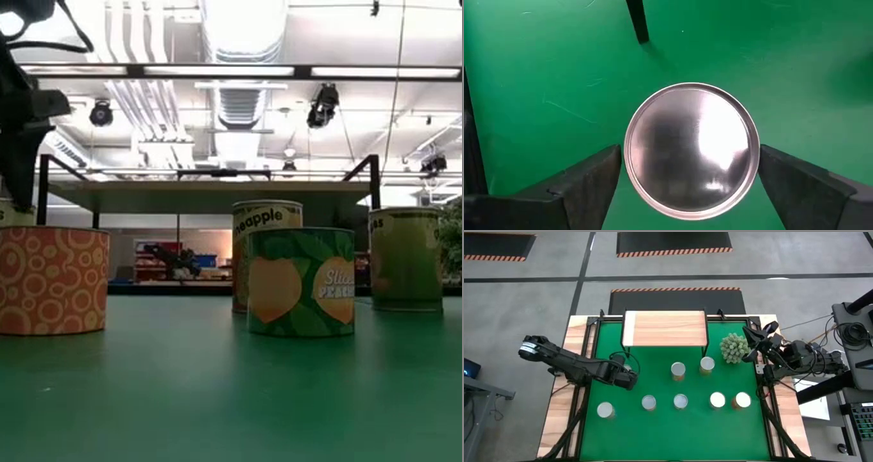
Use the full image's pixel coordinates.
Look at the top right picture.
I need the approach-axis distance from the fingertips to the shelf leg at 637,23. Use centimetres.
12.0
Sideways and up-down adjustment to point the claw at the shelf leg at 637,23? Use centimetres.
left by 4.3, up by 7.2
